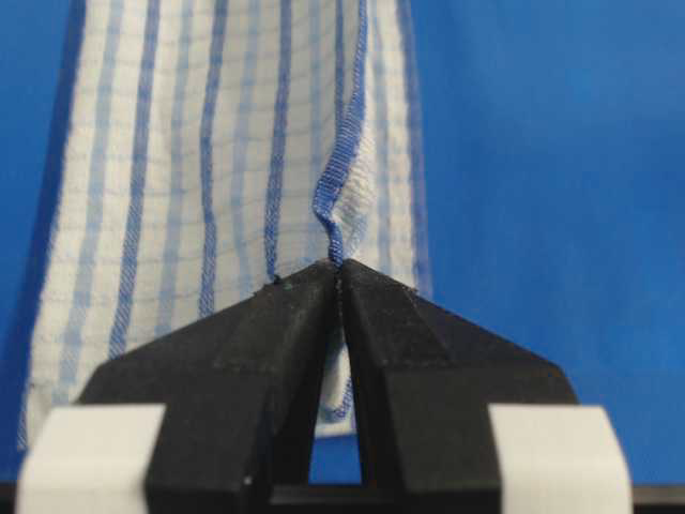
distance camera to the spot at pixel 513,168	28.0 cm
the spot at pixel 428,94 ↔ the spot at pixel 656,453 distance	16.4 cm
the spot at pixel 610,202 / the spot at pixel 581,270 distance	3.6 cm
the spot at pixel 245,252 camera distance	23.9 cm
